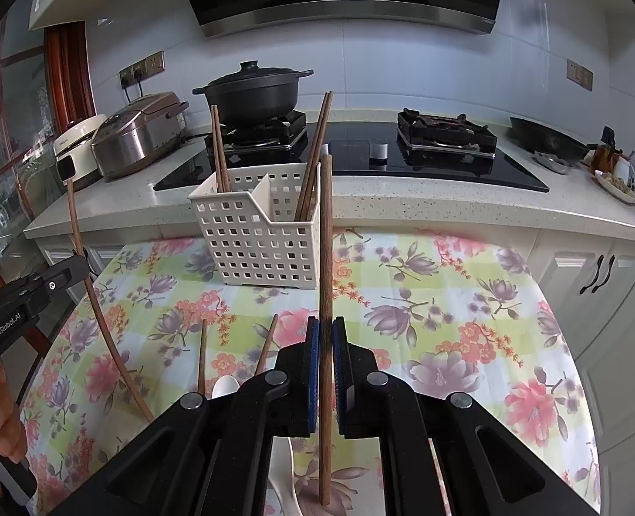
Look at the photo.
For this photo, is the basket at (x=252, y=243) or the spot at (x=295, y=132) closer to the camera?
Answer:
basket at (x=252, y=243)
Where along the depth axis is the tablecloth at (x=431, y=304), counting from the camera, in centimetres?
Answer:
32.0
Of the spot at (x=496, y=348) and the hob at (x=446, y=134), which is a longer way from the camera?
Answer:
hob at (x=446, y=134)
Quick one: depth of the spot at (x=200, y=377), in centimetres?
Answer:
25.7
distance from camera to the spot at (x=301, y=34), in centimetres?
Answer:
64.7
